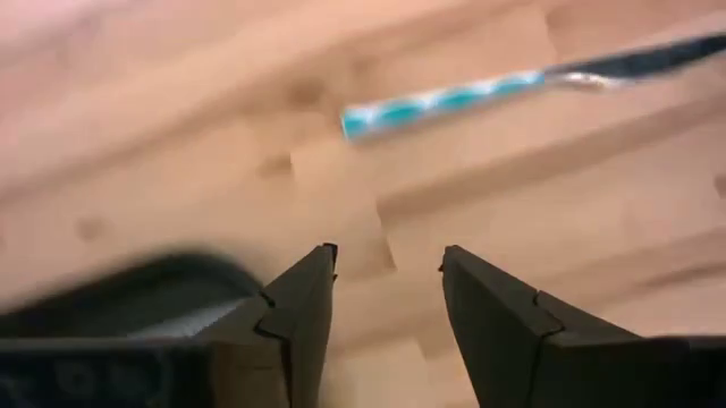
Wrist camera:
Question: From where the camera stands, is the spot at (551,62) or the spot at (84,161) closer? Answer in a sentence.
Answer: Of the two, the spot at (551,62) and the spot at (84,161), the one nearest the camera is the spot at (551,62).

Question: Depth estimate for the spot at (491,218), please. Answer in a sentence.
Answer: The range from the camera to the spot at (491,218) is 224 mm.

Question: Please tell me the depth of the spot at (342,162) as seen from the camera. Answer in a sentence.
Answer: The spot at (342,162) is at a depth of 235 mm.

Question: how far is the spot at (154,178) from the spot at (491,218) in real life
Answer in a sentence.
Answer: From the spot at (491,218) to the spot at (154,178) it is 224 mm.

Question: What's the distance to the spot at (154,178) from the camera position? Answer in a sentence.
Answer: The depth at the spot at (154,178) is 252 mm.

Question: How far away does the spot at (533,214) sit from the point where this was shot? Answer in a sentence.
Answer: From the look of it, the spot at (533,214) is 221 mm from the camera.

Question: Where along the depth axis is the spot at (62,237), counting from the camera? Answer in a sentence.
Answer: Seen from the camera, the spot at (62,237) lies at a depth of 261 mm.

